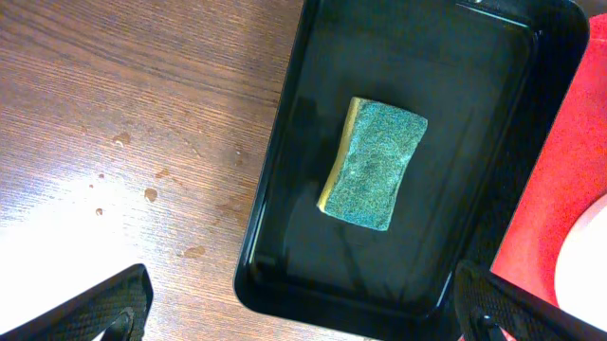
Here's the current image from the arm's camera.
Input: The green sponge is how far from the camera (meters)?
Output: About 0.229 m
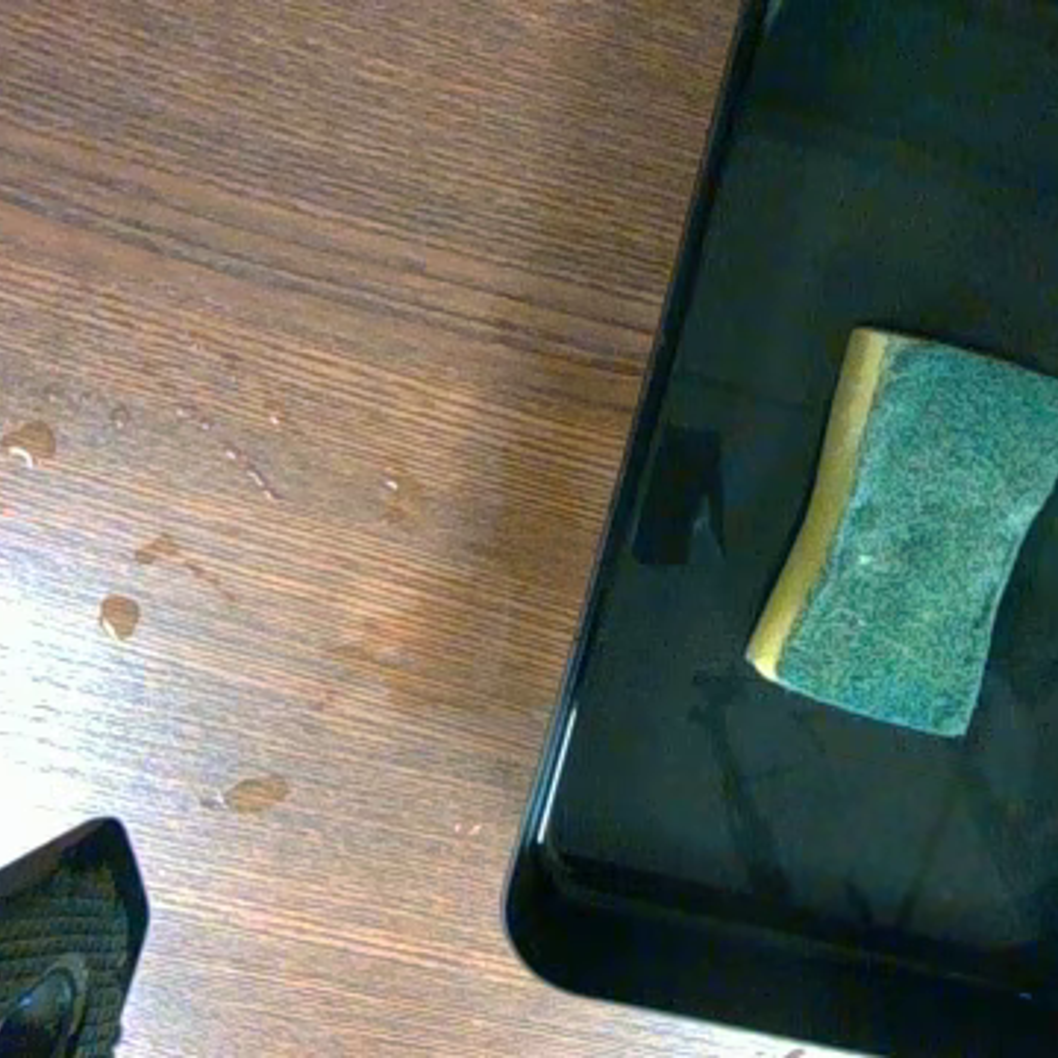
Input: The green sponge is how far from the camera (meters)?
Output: About 0.228 m
